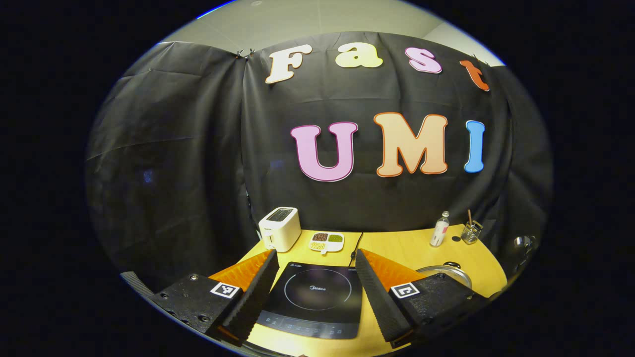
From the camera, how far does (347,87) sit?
1.887ft

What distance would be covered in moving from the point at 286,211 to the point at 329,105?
1.947ft

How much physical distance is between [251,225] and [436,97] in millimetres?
1274

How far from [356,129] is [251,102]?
0.627 metres

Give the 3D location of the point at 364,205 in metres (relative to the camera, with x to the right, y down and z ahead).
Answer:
(0.217, 0.126, 0.695)

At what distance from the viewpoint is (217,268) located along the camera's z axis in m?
0.646

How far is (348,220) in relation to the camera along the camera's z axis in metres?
0.743

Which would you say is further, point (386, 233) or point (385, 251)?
point (386, 233)

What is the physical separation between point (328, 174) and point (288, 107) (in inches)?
16.51

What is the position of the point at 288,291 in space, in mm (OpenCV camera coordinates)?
(-85, 371, 358)

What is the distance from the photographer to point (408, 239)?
0.603 m

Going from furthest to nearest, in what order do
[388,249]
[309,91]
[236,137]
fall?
1. [236,137]
2. [309,91]
3. [388,249]

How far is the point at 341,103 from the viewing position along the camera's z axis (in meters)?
0.604

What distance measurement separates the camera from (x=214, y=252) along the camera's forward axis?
0.657 m

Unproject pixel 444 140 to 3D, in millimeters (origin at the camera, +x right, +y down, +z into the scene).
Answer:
(541, -199, 492)

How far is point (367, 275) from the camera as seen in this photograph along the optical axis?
4.06 inches

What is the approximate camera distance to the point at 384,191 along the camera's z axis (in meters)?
0.648

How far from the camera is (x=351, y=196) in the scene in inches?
27.71

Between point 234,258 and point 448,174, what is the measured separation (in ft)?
4.173

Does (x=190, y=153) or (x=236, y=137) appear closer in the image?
(x=190, y=153)

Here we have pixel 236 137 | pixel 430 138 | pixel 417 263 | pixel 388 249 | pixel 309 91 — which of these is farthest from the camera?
pixel 236 137

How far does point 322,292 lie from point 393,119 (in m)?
0.728

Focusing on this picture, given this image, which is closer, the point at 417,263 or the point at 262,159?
the point at 417,263
